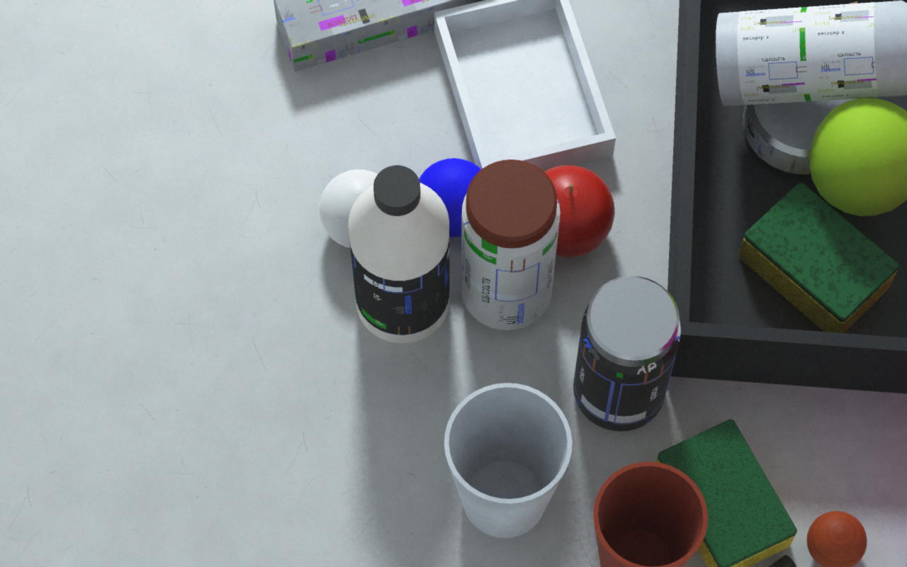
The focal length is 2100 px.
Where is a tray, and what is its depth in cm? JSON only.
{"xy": [524, 83], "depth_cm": 157.3}
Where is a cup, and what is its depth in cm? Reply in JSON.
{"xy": [649, 517], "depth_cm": 140.9}
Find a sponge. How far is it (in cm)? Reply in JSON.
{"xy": [733, 497], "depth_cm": 140.7}
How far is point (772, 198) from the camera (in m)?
1.533
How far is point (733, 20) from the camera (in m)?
1.475
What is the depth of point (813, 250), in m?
1.473
